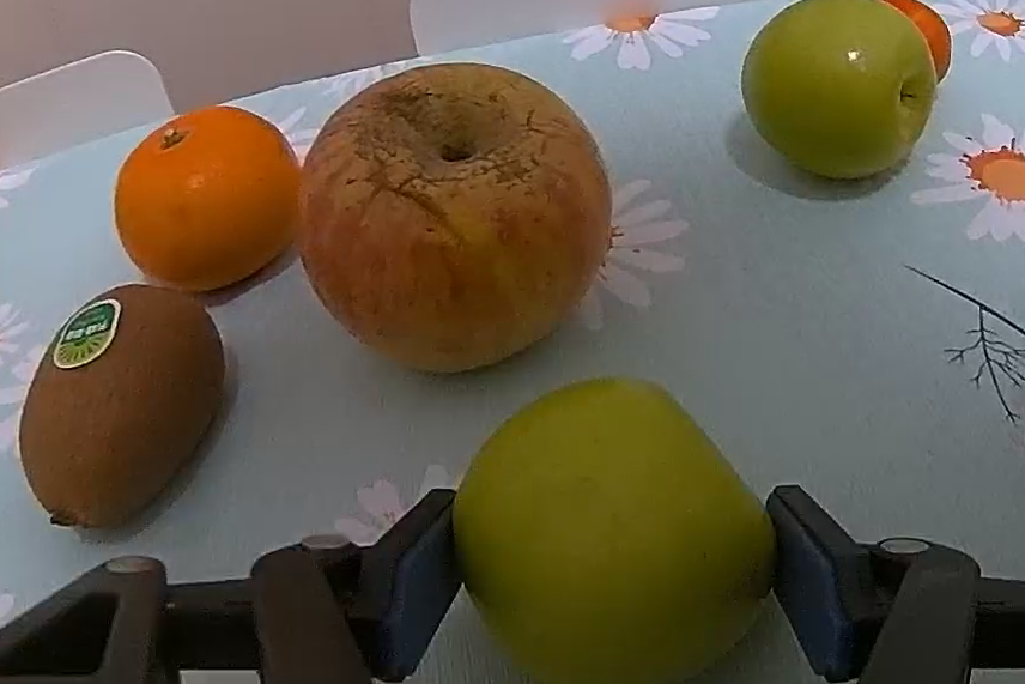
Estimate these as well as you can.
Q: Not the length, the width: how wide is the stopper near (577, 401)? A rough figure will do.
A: No stopper in view.
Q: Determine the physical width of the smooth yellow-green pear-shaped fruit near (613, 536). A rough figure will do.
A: 0.04 m.
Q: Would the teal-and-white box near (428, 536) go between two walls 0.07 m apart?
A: No teal-and-white box visible.
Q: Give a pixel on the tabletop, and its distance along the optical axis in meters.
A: (808, 318), 0.22 m
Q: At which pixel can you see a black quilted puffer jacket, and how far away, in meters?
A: Not visible.
